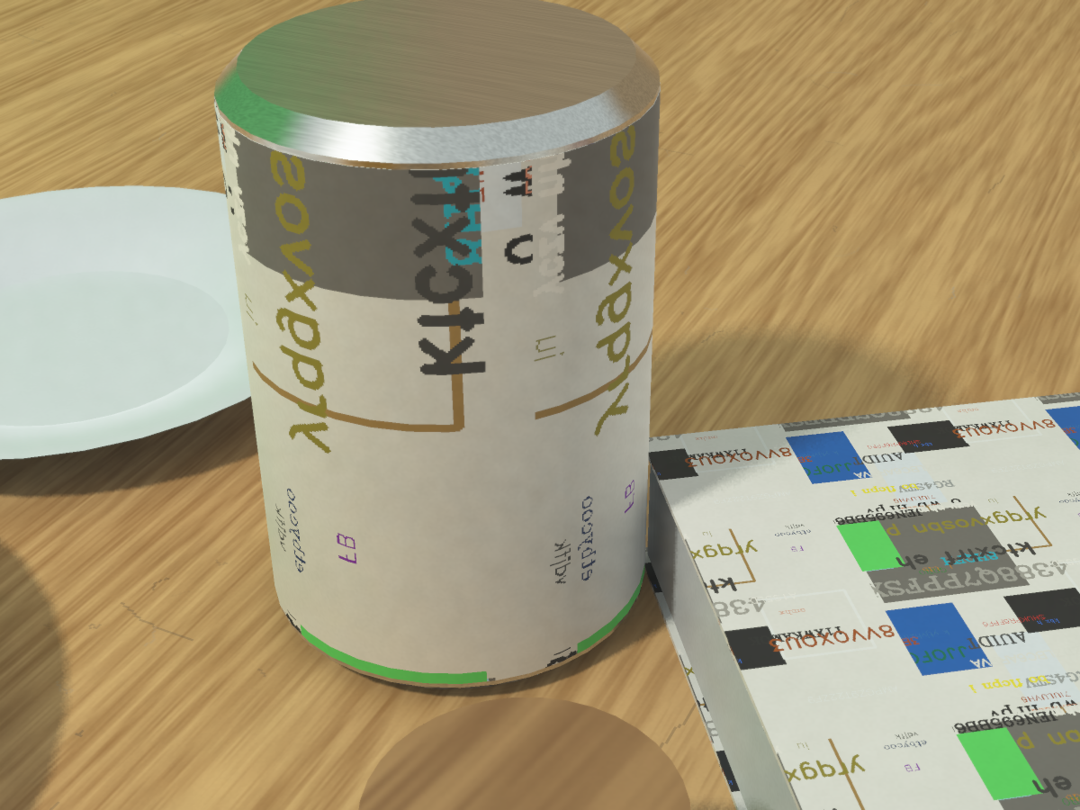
Q: Say which is nearer to the lens: pixel (643, 475) or the can at (447, 327). Answer in a sentence.
A: The can at (447, 327) is in front.
Q: Given pixel (131, 746) and pixel (105, 49), return the one closer to the camera. Tell me briefly.
A: Pixel (131, 746), by the look of it.
Q: Based on this photo, what's the distance between pixel (206, 688) and the can at (447, 327)? A rough figure will do. Answer in a sentence.
A: The distance is about 0.09 metres.
Q: Now find how far pixel (131, 746) is from pixel (670, 120). A rough figure will do. Answer in a sentence.
A: The distance is about 0.32 metres.
Q: Kindly provide the distance between pixel (643, 475) and pixel (432, 553). A rough figure will do. Tell me briefly.
A: Estimated: 0.05 metres.
Q: Need to know if pixel (670, 120) is further from the camera than pixel (323, 513).
A: Yes
Q: How far is it from pixel (323, 513) over to pixel (105, 49)? A rough figure will do. Tell me briefly.
A: Around 0.38 metres, point to point.
Q: What is the distance between the camera and pixel (432, 553)? A rough figure will do. Tell me briefly.
A: Around 0.27 metres.
